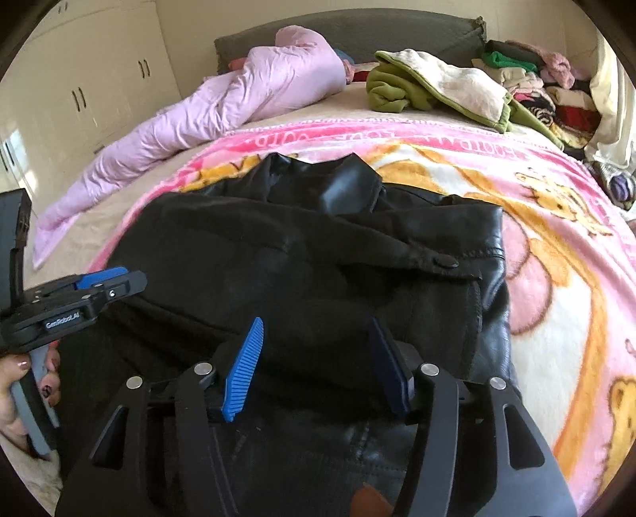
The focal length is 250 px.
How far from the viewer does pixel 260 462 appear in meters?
0.107

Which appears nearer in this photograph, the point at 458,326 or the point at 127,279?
the point at 458,326

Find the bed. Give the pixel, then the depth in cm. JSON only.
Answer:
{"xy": [119, 222], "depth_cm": 37.5}

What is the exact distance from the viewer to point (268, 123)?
68.4 centimetres

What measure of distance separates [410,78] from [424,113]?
121 mm

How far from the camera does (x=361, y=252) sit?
174 millimetres

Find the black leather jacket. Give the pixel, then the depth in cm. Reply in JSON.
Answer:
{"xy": [318, 258], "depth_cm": 19.4}

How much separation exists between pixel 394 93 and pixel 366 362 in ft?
2.482

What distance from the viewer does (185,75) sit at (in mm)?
1734

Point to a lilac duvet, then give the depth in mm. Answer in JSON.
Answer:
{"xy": [239, 103], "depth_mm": 622}

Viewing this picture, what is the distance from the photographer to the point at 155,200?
280mm

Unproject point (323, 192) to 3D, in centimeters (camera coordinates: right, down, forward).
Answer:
(0.8, -7.2, 25.3)

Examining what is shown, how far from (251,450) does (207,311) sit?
3.99 inches

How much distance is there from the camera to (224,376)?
7.1 cm

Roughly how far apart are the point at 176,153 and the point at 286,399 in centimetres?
83.4

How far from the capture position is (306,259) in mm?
197

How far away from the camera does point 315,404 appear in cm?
13.3

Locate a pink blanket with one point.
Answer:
(557, 278)

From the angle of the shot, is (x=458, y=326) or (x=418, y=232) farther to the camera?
(x=418, y=232)

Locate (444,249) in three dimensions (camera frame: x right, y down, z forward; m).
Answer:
(0.101, -0.009, 0.175)
